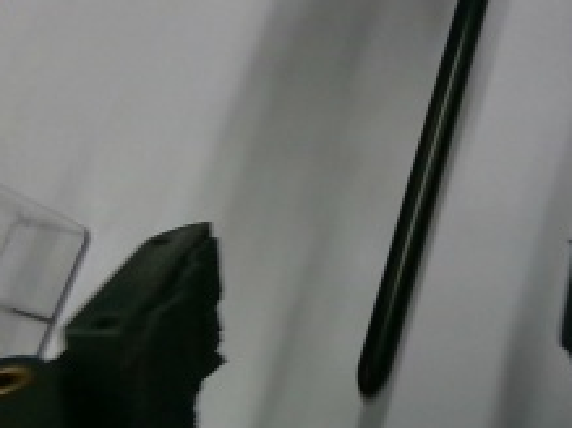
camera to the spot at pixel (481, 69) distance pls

19.3 centimetres.

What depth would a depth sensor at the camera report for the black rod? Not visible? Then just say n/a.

13.0 centimetres.

